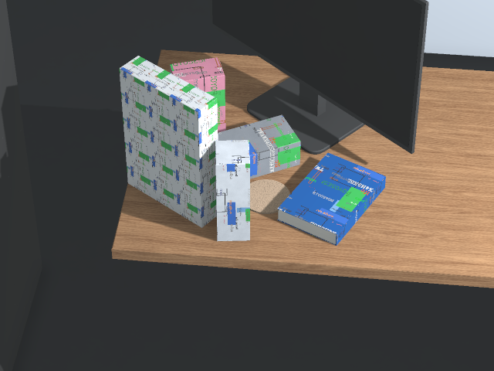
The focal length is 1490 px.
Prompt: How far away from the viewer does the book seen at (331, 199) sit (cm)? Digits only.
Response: 295

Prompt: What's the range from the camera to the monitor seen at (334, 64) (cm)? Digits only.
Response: 302

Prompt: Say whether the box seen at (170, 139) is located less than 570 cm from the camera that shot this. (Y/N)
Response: Y

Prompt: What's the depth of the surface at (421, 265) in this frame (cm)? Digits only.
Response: 286

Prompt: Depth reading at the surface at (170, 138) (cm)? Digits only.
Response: 284

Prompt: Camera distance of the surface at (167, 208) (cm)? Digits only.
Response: 298

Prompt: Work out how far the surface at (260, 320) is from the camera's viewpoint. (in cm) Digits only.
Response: 376

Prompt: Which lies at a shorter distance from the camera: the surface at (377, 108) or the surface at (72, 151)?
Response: surface at (377, 108)

